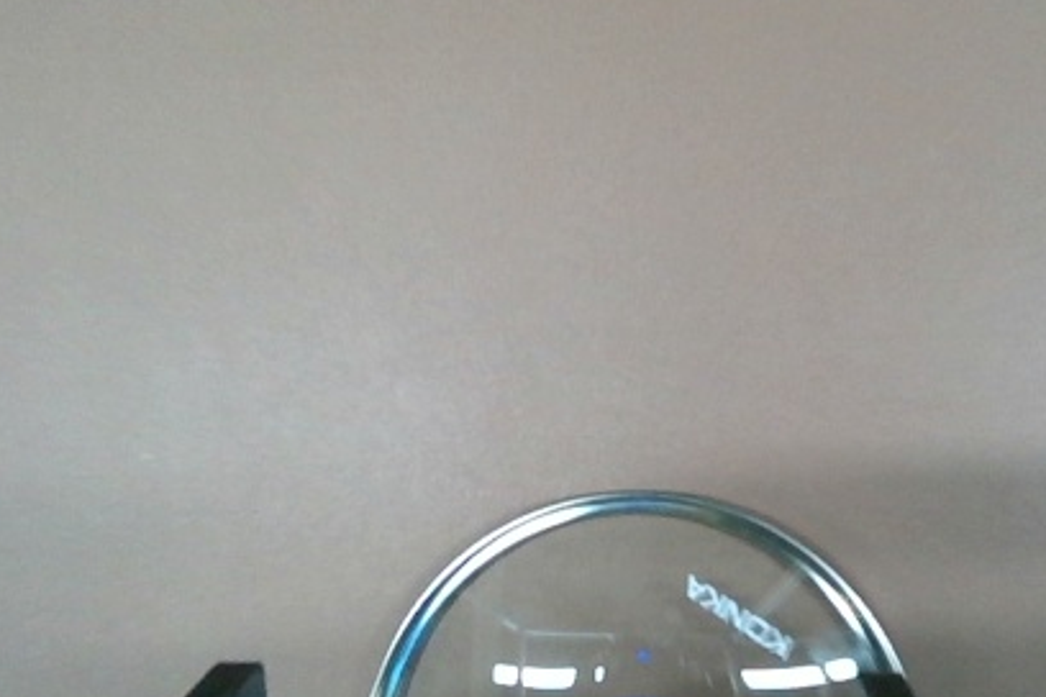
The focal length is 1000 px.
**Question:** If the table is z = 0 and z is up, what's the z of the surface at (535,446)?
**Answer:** 0 millimetres

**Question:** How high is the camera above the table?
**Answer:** 323 millimetres

